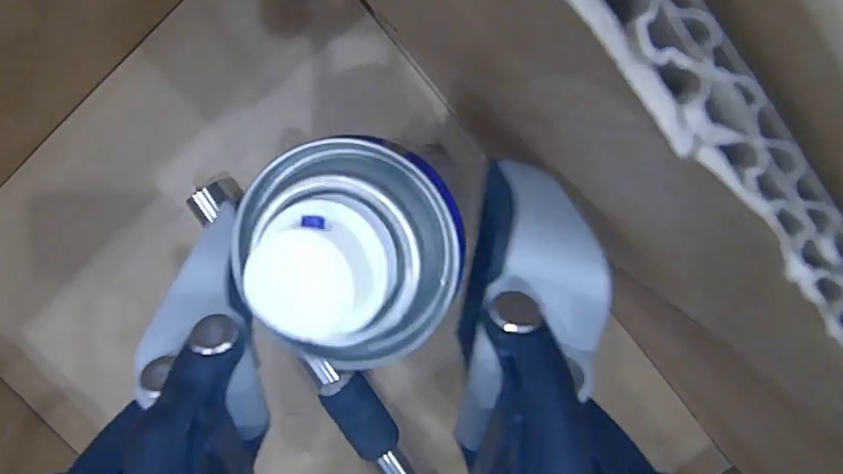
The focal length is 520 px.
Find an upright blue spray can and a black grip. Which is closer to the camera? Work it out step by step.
Upright blue spray can: at (354, 214), depth ≈ 9.3 cm
Black grip: at (365, 417), depth ≈ 19.1 cm
Depths: 9.3 < 19.1
Closer to the camera: upright blue spray can
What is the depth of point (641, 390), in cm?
21.1
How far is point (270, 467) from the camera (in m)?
0.221
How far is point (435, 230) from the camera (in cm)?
10.1
